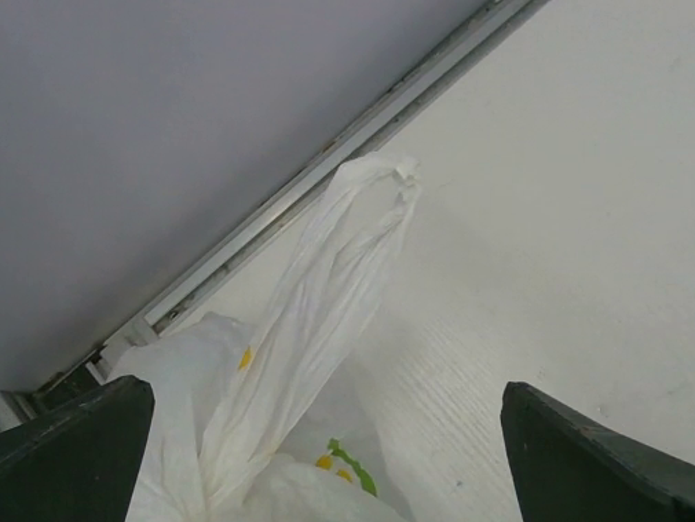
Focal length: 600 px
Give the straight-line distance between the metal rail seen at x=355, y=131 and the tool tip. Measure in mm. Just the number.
334
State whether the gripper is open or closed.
The gripper is open, with its two fingers spread wide apart.
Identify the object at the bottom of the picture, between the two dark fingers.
It is a white plastic bag with its handle stretched upward.
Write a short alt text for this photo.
A white plastic bag with green and yellow markings lies on a pale surface beside a metal rail, between two dark gripper fingers.
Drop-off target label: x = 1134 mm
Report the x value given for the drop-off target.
1134 mm
